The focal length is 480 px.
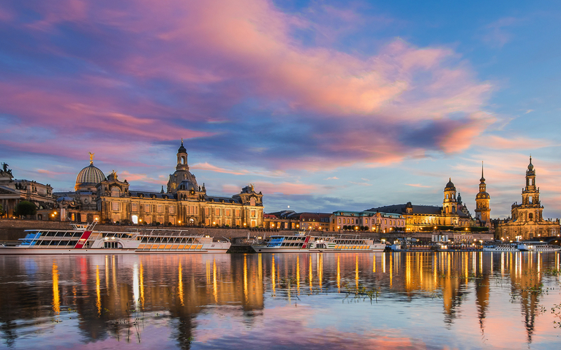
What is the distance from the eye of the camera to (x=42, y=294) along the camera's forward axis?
25.4 metres

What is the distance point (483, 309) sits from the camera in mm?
20985

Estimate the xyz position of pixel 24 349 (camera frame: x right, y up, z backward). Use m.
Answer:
(-7.20, -4.92, -13.80)

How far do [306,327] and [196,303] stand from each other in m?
7.05

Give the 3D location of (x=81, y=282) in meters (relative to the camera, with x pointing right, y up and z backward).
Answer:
(-13.01, -7.05, -31.99)

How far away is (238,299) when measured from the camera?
2379 centimetres

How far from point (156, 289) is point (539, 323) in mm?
19064

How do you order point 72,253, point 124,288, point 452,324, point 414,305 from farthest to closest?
point 72,253 > point 124,288 > point 414,305 > point 452,324

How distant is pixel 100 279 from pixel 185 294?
1153 cm

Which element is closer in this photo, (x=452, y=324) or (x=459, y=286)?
(x=452, y=324)

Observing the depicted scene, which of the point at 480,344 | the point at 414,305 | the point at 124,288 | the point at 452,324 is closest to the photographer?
the point at 480,344

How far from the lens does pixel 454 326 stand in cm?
1709

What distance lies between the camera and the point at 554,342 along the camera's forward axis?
15.3 m

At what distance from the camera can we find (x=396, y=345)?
1448 centimetres

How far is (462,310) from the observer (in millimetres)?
20482

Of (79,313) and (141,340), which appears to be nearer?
(141,340)

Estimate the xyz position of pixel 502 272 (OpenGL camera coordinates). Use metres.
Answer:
(20.71, -9.17, -45.14)

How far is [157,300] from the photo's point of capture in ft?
75.5

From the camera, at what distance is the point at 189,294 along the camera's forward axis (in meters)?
25.3

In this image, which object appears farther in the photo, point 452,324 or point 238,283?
point 238,283

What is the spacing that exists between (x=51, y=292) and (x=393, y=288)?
1904 centimetres

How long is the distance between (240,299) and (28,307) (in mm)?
9270

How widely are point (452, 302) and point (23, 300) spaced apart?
66.5ft
